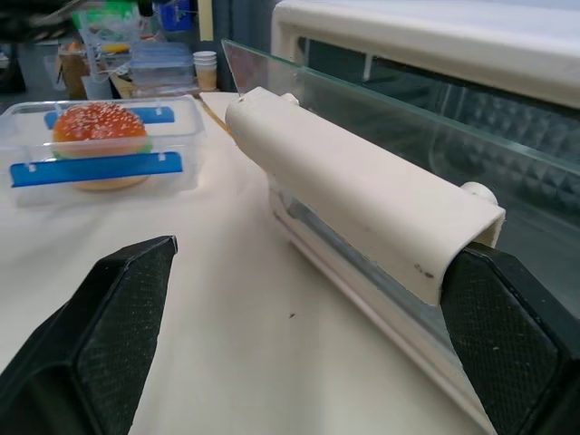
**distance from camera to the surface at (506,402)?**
6.6 centimetres

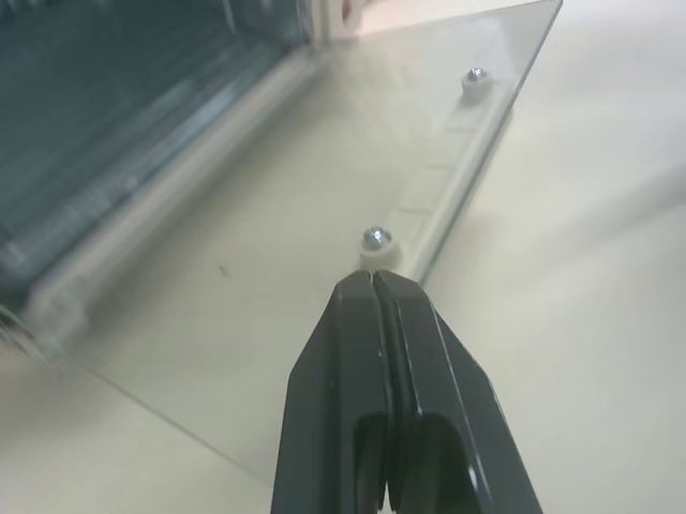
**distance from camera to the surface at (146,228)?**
15.9 centimetres

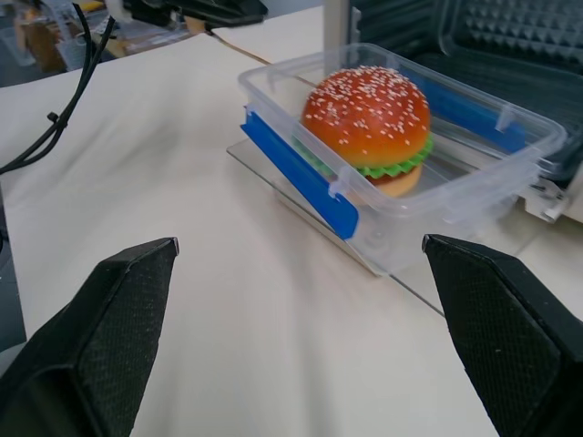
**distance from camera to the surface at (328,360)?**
21.1 centimetres

